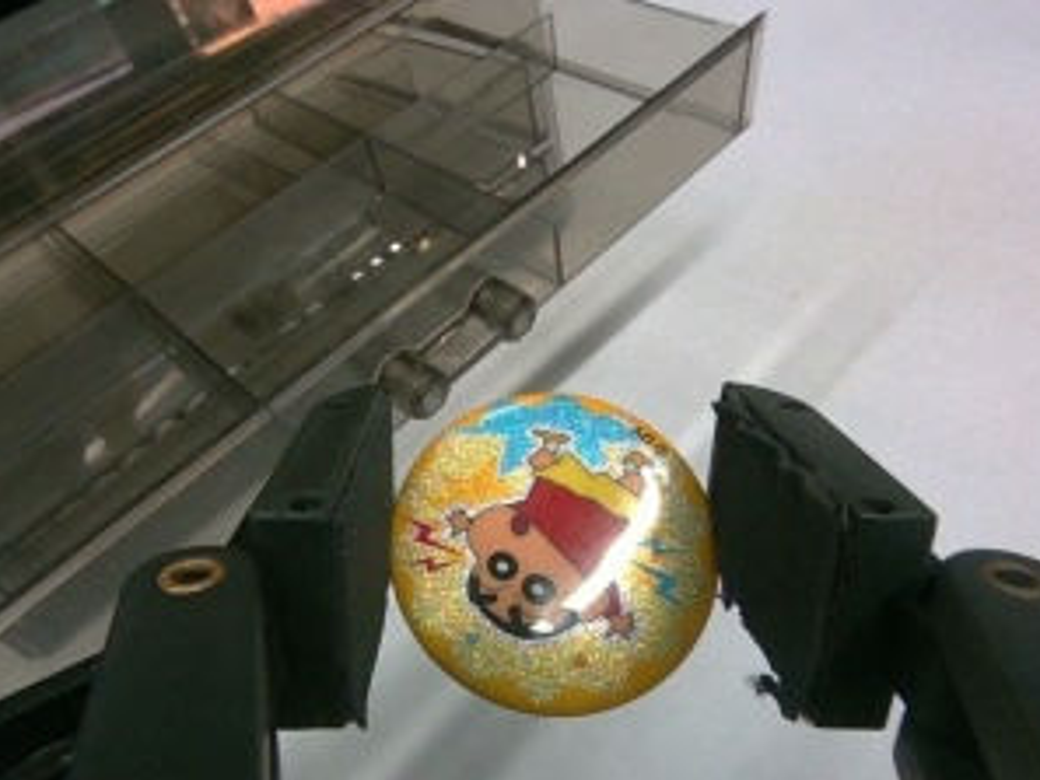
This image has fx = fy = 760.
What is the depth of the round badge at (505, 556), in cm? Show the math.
True size ≈ 3.9 cm
Edges: (393, 556), (712, 556)
Size in pixels = 712 - 393 = 319 px
Distance = focal length · true size / size in pixels = 760 · 3.9 / 319 = 9.3 cm
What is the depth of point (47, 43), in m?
0.26
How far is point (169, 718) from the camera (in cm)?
5.2
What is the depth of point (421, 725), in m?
0.19
